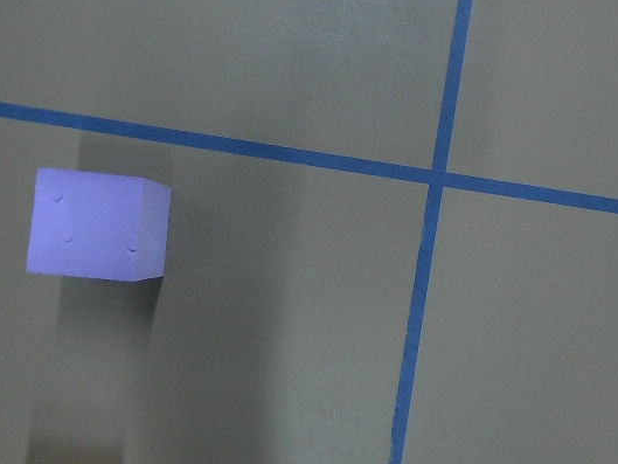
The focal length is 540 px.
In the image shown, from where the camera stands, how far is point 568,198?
1.209ft

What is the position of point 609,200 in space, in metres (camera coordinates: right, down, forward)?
(0.210, -0.022, 0.368)

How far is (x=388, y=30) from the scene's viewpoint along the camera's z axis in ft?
1.223

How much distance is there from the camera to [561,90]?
0.370m

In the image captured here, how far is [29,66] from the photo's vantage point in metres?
0.377

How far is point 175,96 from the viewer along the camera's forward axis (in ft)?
1.230

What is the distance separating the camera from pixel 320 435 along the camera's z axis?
0.369m

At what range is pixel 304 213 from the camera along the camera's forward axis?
37.2cm

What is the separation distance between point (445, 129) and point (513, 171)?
56 mm

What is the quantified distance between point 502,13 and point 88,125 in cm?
29.8

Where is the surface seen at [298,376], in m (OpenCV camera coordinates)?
(-0.007, 0.099, 0.370)

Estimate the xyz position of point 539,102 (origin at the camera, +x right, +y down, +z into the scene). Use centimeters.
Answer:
(16.1, -9.1, 37.0)

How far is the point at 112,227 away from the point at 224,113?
0.371 feet

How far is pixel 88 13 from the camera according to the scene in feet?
1.236

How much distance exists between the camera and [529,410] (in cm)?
36.7

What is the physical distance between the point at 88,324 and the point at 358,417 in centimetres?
19.4

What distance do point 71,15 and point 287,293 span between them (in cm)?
24.2

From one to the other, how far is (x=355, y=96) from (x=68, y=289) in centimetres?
23.6
